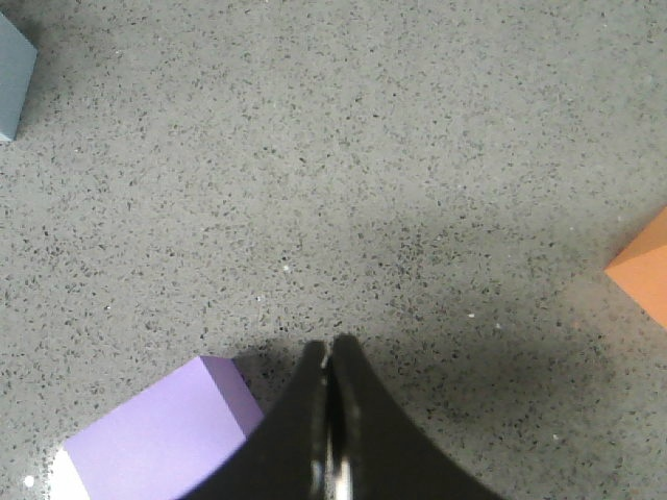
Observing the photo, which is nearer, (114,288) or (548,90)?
(114,288)

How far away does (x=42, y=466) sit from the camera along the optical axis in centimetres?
25.1

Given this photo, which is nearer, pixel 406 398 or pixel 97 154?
pixel 406 398

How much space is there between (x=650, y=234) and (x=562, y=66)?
4.43 inches

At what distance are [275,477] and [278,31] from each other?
0.956 feet

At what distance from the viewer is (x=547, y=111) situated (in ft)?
0.96

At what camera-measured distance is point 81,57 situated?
31.0 centimetres

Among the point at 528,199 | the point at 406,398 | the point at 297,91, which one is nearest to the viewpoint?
the point at 406,398

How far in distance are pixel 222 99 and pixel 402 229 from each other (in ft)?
0.42

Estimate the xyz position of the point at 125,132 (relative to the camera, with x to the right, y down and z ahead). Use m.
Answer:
(-0.117, -0.060, 0.296)

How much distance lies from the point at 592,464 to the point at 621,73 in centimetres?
21.4

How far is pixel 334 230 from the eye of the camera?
0.28 metres

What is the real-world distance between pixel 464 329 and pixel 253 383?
11.0 centimetres

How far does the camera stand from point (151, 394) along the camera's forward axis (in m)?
0.20

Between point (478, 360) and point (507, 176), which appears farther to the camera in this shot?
point (507, 176)

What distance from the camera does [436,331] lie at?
0.864ft

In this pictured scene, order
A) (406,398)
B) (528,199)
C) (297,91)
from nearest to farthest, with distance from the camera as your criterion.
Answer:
(406,398), (528,199), (297,91)

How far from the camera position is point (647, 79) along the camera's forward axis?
298mm

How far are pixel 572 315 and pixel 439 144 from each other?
0.375 feet

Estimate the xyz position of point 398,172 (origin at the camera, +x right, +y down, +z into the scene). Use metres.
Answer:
(0.038, -0.037, 0.286)

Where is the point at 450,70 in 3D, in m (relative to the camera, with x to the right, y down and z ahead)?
(0.071, -0.098, 0.302)

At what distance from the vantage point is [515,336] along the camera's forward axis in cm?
26.2

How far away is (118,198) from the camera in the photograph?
0.939 feet
